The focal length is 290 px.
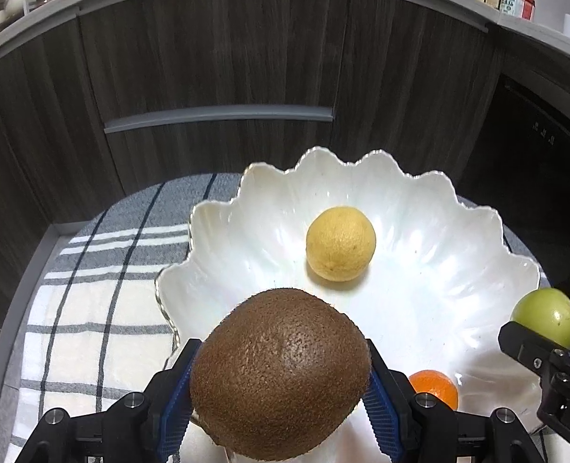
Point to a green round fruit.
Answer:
(546, 317)

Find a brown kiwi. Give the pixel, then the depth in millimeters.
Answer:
(279, 374), 71 millimeters

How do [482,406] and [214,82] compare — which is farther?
[214,82]

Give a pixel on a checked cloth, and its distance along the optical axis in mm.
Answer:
(95,327), 194 mm

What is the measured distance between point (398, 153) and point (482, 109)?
0.282m

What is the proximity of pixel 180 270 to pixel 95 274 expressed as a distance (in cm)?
13.3

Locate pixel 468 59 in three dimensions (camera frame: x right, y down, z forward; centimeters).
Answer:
(45.0, -44.6, 51.7)

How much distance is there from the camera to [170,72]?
0.554 m

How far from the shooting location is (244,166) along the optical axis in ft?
2.477

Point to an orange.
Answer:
(436, 388)

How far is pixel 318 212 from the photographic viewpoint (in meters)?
0.259

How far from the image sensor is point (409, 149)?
72.5 centimetres

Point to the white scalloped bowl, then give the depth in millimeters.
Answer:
[448, 233], 242 millimeters

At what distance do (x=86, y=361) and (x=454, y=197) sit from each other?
0.351m

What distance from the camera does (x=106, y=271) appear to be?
0.775ft

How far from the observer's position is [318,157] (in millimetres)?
256

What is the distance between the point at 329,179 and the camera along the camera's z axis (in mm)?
261

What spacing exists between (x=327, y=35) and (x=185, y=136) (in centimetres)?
41.8

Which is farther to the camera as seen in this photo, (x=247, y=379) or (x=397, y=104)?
(x=397, y=104)

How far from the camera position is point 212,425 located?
69 mm

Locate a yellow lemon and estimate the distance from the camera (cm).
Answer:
(340, 242), 20.0 cm

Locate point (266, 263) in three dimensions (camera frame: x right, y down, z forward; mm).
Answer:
(-15, 26, 232)
